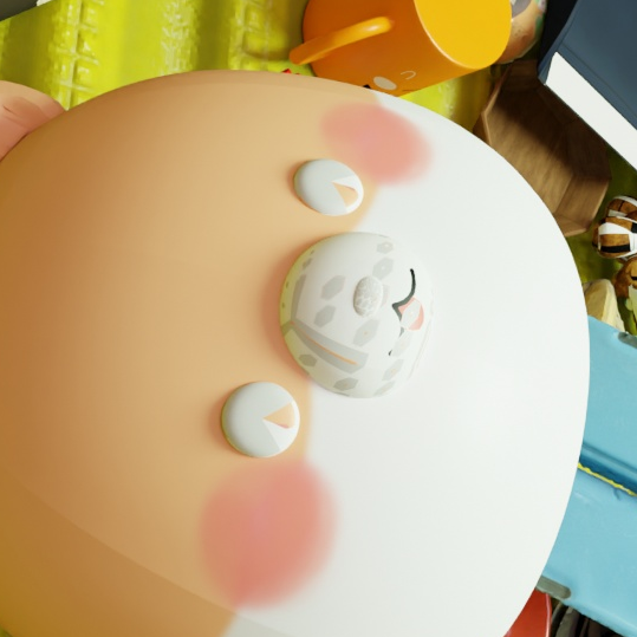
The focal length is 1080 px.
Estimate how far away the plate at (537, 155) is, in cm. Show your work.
Opposite edges: (494, 84), (600, 206)
True size ≈ 11.2 cm
Size in the image = √((600 − 494)² + (206 − 84)²) = 162 px
Distance from the camera = focal length × true size / size in the image = 1080 × 11.2 / 162 = 74.7 cm
